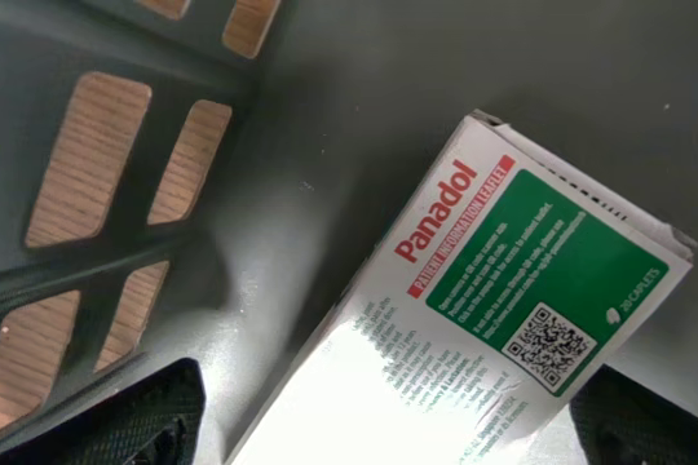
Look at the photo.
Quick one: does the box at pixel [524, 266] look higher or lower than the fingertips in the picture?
Higher.
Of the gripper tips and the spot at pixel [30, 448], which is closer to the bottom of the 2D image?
The spot at pixel [30, 448].
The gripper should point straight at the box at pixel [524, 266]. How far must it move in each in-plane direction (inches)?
1.2 inches to the right / 1.0 inches up.
